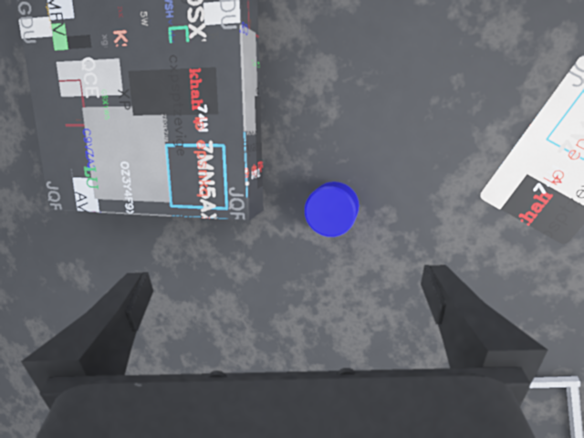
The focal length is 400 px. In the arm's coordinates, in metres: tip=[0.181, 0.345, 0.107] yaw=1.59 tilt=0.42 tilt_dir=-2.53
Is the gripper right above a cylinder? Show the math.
Cylinder: at (331, 209)
Where the gripper would land: (322, 225)
Error right in the picture ≈ 0.005 m
Error up in the picture ≈ 0.010 m
Picture right, in the arm's axes = (cos(yaw), sin(yaw)) = (cos(1.59), sin(1.59)) = (-0.019, 1.000)
Picture up, in the arm's axes = (-sin(yaw), cos(yaw)) = (-1.000, -0.019)
Move = error right × picture right + error up × picture up = 0.005 × (-0.019, 1.000) + 0.010 × (-1.000, -0.019) = (-0.010, 0.005) m
Target = tip + move = (0.181, 0.345) + (-0.010, 0.005) = (0.171, 0.350) m
Length of the move = √((-0.010)² + 0.005²) = 0.011 m
Lined up (within 0.02 m)? 0.011 < 0.02, so yes
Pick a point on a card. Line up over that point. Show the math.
Card: at (547, 166)
Where the gripper would land: (322, 225)
Error right in the picture ≈ 0.120 m
Error up in the picture ≈ 0.033 m
Picture right, in the arm's axes = (cos(yaw), sin(yaw)) = (cos(1.59), sin(1.59)) = (-0.019, 1.000)
Picture up, in the arm's axes = (-sin(yaw), cos(yaw)) = (-1.000, -0.019)
Move = error right × picture right + error up × picture up = 0.120 × (-0.019, 1.000) + 0.033 × (-1.000, -0.019) = (-0.035, 0.119) m
Target = tip + move = (0.181, 0.345) + (-0.035, 0.119) = (0.146, 0.464) m
Length of the move = √((-0.035)² + 0.119²) = 0.124 m
Lined up already (within 0.02 m)? 0.124 ≥ 0.02, so no
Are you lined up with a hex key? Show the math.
Hex key: at (571, 399)
Where the gripper would land: (322, 225)
Error right in the picture ≈ 0.146 m
Error up in the picture ≈ -0.105 m
Picture right, in the arm's axes = (cos(yaw), sin(yaw)) = (cos(1.59), sin(1.59)) = (-0.019, 1.000)
Picture up, in the arm's axes = (-sin(yaw), cos(yaw)) = (-1.000, -0.019)
Move = error right × picture right + error up × picture up = 0.146 × (-0.019, 1.000) + (-0.105) × (-1.000, -0.019) = (0.102, 0.148) m
Target = tip + move = (0.181, 0.345) + (0.102, 0.148) = (0.283, 0.493) m
Length of the move = √(0.102² + 0.148²) = 0.180 m
Lined up (within 0.02 m)? 0.180 ≥ 0.02, so no
